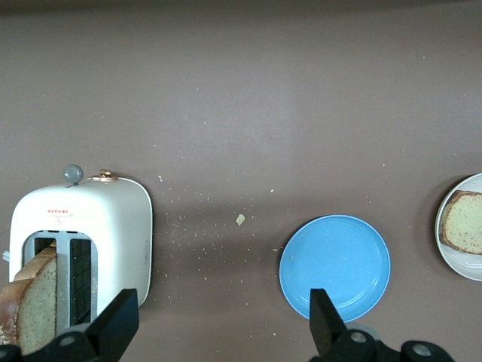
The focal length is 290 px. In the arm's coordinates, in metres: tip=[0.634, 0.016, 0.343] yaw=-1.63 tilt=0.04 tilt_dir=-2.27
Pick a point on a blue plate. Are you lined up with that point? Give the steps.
Blue plate: pixel (337, 254)
Spot straight below the gripper: (232, 197)
Gap right in the image ≈ 0.187 m
Gap up in the image ≈ -0.106 m
Image right, in the arm's axes = (cos(yaw), sin(yaw)) = (cos(-1.63), sin(-1.63)) = (-0.059, -0.998)
Image up, in the arm's axes = (-sin(yaw), cos(yaw)) = (0.998, -0.059)
Move = gap right · image right + gap up · image up = 0.187 · (-0.059, -0.998) + (-0.106) · (0.998, -0.059) = (-0.117, -0.180) m
Target = tip + move = (0.634, 0.016) + (-0.117, -0.180) = (0.517, -0.164) m
Length of the move = √((-0.117)² + (-0.180)²) = 0.215 m
Lined up (within 0.02 m)? 0.215 ≥ 0.02, so no
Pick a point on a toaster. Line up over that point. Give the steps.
Toaster: pixel (96, 219)
Spot straight below the gripper: (232, 197)
Gap right in the image ≈ -0.161 m
Gap up in the image ≈ 0.003 m
Image right, in the arm's axes = (cos(yaw), sin(yaw)) = (cos(-1.63), sin(-1.63)) = (-0.059, -0.998)
Image up, in the arm's axes = (-sin(yaw), cos(yaw)) = (0.998, -0.059)
Move = gap right · image right + gap up · image up = -0.161 · (-0.059, -0.998) + 0.003 · (0.998, -0.059) = (0.012, 0.161) m
Target = tip + move = (0.634, 0.016) + (0.012, 0.161) = (0.646, 0.177) m
Length of the move = √(0.012² + 0.161²) = 0.161 m
Lined up already (within 0.02 m)? 0.161 ≥ 0.02, so no
